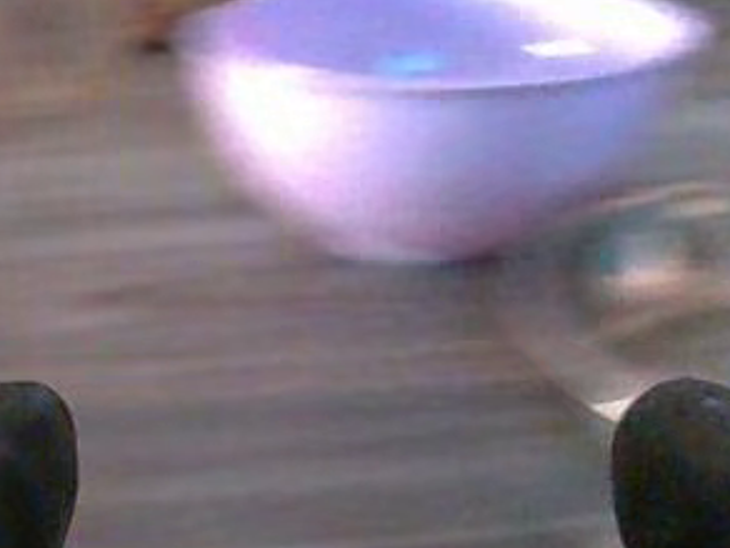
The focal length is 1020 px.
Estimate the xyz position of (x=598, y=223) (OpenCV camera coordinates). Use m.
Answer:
(0.057, -0.011, 0.256)

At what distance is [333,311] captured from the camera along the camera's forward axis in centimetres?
27.4

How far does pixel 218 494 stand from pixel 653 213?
13.2cm

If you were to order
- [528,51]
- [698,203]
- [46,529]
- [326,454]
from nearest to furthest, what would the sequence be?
1. [46,529]
2. [326,454]
3. [698,203]
4. [528,51]

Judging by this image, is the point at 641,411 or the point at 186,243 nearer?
the point at 641,411

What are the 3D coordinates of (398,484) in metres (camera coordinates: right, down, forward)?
(0.007, 0.043, 0.207)

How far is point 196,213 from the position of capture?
13.28 inches

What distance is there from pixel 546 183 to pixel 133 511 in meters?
0.133

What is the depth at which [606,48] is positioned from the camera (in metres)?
0.321

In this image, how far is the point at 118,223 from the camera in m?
0.330

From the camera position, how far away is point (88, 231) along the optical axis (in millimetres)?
326

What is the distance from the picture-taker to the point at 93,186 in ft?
1.183

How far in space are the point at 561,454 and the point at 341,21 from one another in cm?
18.1

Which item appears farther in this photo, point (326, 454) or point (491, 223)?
point (491, 223)

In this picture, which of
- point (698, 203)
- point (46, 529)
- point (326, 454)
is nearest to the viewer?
point (46, 529)

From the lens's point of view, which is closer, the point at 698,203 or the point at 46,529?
the point at 46,529

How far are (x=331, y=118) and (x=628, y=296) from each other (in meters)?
0.084

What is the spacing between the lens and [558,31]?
0.336m

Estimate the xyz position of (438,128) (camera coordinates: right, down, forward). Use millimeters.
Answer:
(17, -34, 249)

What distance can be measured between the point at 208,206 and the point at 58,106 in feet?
0.463

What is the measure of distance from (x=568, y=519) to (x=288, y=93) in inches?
4.86

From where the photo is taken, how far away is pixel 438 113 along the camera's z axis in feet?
0.805

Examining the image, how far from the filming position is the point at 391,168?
259mm
